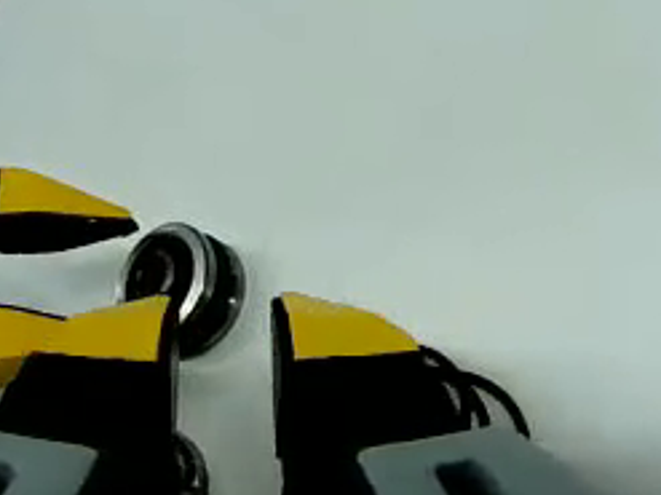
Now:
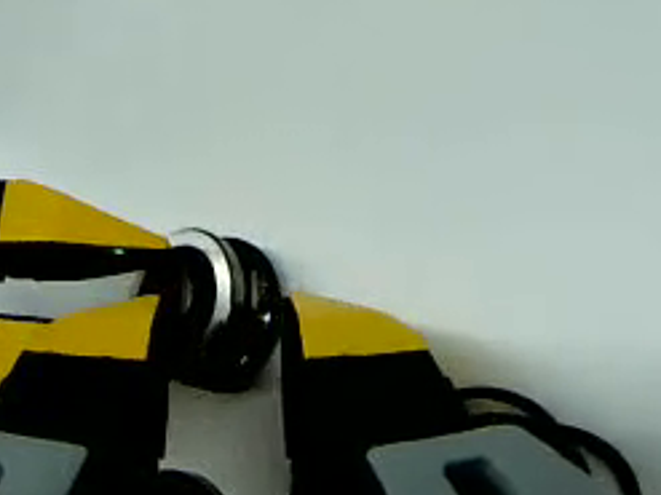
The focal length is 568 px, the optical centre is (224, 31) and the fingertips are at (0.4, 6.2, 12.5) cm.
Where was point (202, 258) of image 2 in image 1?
[182, 245]
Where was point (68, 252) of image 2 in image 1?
[54, 224]
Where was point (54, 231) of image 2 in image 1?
[43, 205]
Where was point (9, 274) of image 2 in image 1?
[0, 250]
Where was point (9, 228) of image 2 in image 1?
[4, 205]
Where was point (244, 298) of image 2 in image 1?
[216, 279]
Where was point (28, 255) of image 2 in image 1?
[19, 229]
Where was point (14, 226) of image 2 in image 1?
[8, 204]
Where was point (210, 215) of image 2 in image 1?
[194, 215]
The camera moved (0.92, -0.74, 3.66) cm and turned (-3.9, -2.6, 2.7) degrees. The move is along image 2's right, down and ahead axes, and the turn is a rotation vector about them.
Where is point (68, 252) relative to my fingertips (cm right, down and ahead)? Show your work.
In image 1: (54, 224)
Lens distortion: too large to triangulate
Depth ~ 13.8 cm
Right of the camera ~ -4.1 cm
Down from the camera ~ 5.8 cm
Offset = (right, down, depth) - fingertips = (-4.1, 5.8, 13.8) - (0.4, 6.2, 12.5) = (-4.5, -0.4, 1.3) cm
Is that point where the fingertips would close? maybe
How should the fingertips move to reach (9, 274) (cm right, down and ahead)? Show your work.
In image 1: (0, 250)
Lens distortion: too large to triangulate
Depth ~ 14.6 cm
Right of the camera ~ -6.3 cm
Down from the camera ~ 7.1 cm
Offset = (right, down, depth) - fingertips = (-6.3, 7.1, 14.6) - (0.4, 6.2, 12.5) = (-6.7, 0.9, 2.1) cm
Is that point where the fingertips would close? no
